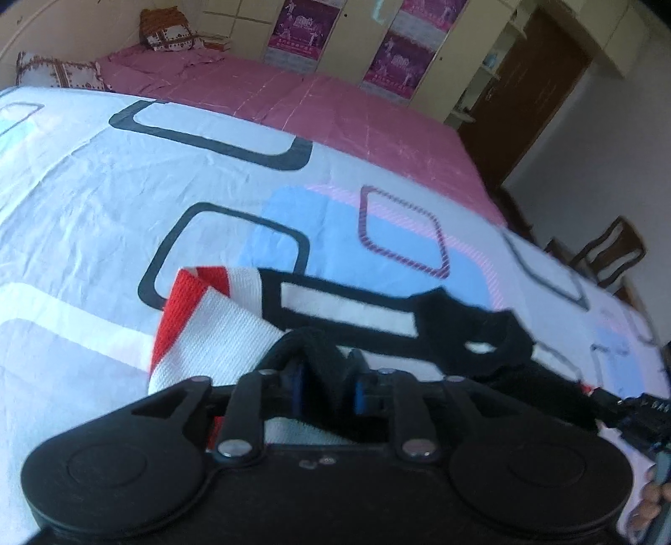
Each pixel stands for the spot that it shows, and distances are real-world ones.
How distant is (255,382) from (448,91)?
101.03 inches

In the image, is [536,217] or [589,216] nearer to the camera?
[589,216]

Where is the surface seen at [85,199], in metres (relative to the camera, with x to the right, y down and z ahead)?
(-0.198, -0.069, 0.191)

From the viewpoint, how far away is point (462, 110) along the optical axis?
2.30 metres

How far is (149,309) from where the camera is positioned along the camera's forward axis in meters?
0.17

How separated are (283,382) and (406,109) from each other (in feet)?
6.17

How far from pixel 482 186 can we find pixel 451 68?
1.32m

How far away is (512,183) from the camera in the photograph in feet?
9.53

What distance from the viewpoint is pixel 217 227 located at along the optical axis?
0.747ft

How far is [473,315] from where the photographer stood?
0.27 metres

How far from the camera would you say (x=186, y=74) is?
1041 millimetres

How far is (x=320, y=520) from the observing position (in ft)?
0.14

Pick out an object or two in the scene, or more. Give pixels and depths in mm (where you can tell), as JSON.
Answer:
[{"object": "wooden chair", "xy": [607, 251]}, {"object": "patterned bed sheet", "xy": [125, 201], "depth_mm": 207}, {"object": "small white knit garment", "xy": [218, 330], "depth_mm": 158}, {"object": "pink sheet", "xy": [335, 109], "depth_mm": 1127}, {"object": "brown door", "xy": [533, 84], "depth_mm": 2041}]

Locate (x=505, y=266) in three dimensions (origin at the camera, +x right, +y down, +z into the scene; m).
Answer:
(0.234, -0.023, 0.368)

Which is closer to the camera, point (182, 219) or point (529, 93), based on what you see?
point (182, 219)

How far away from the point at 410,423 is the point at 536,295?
1.302ft

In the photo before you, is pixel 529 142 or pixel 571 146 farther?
pixel 529 142

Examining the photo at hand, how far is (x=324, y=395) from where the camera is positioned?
0.14 meters
